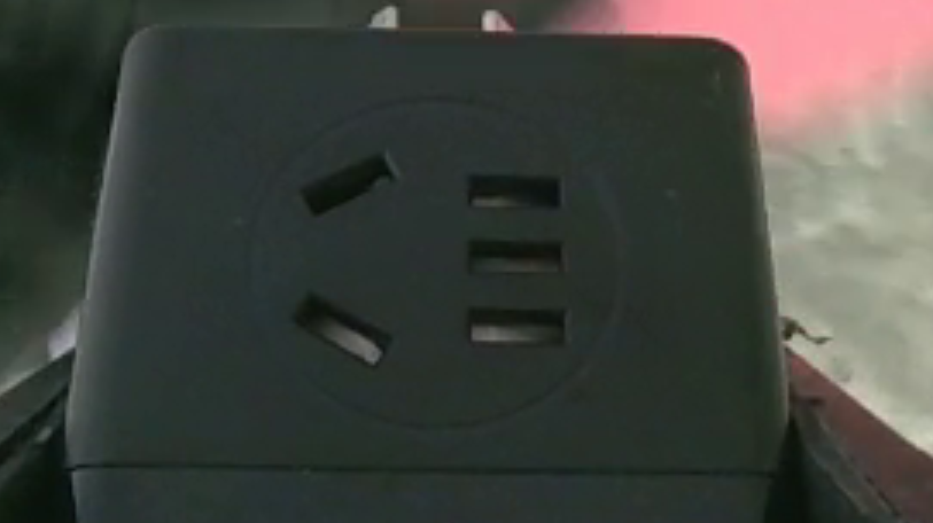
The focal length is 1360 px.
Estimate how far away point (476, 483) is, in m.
0.103
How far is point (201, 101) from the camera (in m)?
0.117
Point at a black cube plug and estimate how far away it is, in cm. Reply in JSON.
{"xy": [435, 497], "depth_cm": 10.3}
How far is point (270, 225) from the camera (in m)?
0.112
